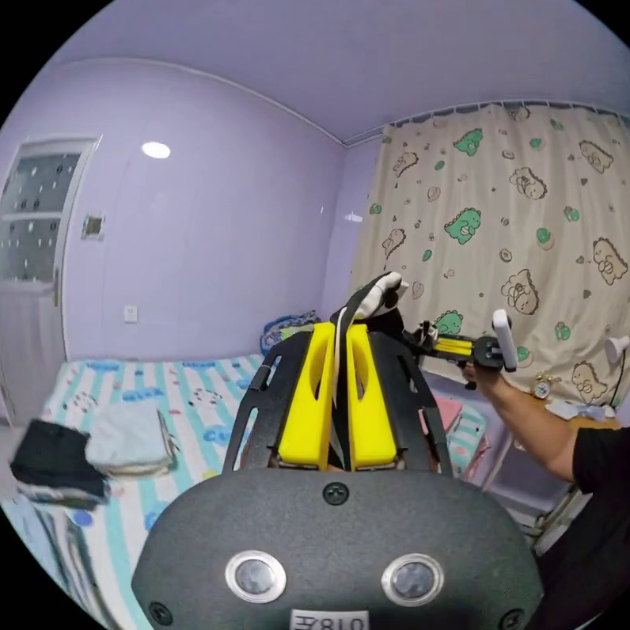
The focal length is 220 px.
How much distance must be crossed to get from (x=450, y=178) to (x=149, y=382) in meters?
2.745

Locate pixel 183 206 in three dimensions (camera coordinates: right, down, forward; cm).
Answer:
(-112.5, -89.7, 158.8)

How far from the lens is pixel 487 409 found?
125.7 cm

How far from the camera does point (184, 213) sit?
160.8 centimetres

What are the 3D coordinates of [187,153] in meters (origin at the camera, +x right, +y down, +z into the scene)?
(-1.127, -1.369, 1.457)

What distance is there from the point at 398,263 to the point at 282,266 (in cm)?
117.4

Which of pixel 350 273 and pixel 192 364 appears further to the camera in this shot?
pixel 350 273

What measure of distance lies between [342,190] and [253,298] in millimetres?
1633

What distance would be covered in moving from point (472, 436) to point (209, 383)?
1.898 metres

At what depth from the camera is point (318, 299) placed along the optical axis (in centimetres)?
265.8

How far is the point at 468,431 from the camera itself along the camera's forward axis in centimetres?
114.5

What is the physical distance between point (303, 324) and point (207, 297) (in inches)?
39.29

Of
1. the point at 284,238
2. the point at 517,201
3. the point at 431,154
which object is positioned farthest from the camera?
the point at 284,238

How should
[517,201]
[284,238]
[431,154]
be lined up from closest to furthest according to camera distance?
1. [517,201]
2. [431,154]
3. [284,238]

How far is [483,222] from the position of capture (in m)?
1.217

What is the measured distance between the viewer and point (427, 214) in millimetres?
1543

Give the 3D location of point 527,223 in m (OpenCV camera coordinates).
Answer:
(1.374, -0.628, 0.961)

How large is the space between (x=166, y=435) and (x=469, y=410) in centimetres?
193.2

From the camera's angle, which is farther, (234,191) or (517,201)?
(234,191)

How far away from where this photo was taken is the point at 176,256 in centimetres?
165.9

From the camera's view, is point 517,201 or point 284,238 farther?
point 284,238

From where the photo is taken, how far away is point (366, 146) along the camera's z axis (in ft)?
7.094

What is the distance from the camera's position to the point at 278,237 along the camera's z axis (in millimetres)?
2199
